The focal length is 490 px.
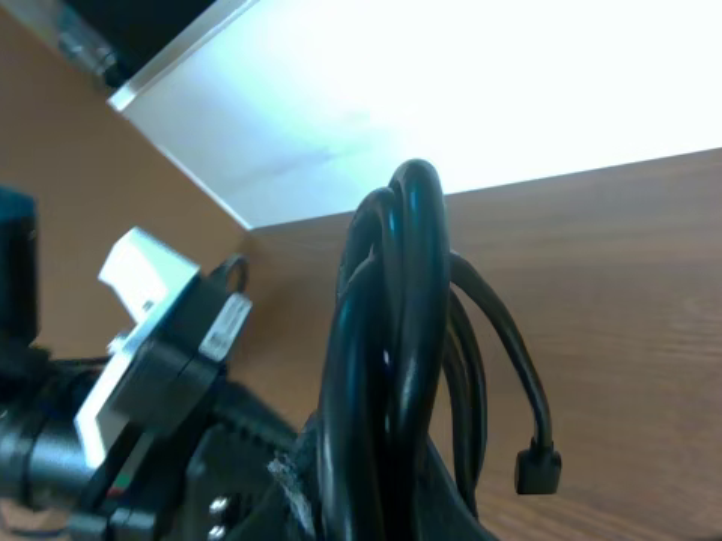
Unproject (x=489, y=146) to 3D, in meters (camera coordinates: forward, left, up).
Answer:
(0.632, -0.167, 0.161)

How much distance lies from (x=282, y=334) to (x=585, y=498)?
510 millimetres

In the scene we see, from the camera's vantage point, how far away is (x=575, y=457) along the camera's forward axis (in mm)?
388

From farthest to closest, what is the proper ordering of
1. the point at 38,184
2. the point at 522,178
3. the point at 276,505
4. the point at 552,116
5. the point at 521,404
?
the point at 38,184 > the point at 522,178 > the point at 552,116 > the point at 521,404 > the point at 276,505

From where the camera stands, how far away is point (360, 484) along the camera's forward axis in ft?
0.209

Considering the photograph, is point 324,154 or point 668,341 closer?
point 668,341

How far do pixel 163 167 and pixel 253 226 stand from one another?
0.745 ft

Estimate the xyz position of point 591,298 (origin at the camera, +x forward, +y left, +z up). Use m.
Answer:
(0.473, -0.225, -0.027)

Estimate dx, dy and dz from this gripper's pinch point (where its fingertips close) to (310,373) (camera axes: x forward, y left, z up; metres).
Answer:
(0.569, 0.069, -0.105)

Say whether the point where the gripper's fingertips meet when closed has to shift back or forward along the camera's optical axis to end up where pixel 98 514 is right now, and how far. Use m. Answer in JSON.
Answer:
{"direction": "forward", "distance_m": 0.067}

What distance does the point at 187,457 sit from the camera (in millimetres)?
183

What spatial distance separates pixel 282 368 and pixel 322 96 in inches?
15.60

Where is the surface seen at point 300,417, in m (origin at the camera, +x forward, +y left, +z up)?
(0.619, 0.077, -0.185)

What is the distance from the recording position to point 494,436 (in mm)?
443

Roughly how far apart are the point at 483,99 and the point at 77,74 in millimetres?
774

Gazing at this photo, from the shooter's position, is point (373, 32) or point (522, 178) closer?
point (373, 32)

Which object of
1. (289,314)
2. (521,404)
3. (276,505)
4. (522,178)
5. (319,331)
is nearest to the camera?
(276,505)

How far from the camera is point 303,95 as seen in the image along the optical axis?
2.332 ft

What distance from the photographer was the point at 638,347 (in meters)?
0.414

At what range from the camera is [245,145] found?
879mm

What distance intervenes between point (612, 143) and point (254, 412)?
1.693 feet

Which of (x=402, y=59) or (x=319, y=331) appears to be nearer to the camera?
(x=402, y=59)

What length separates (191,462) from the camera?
0.181 meters

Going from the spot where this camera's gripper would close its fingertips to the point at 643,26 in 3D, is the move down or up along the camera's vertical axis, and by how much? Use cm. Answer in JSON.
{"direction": "up", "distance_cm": 25.7}

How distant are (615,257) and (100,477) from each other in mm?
477

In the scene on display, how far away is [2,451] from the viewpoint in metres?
0.185

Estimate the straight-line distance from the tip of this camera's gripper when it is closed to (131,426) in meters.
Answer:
0.128
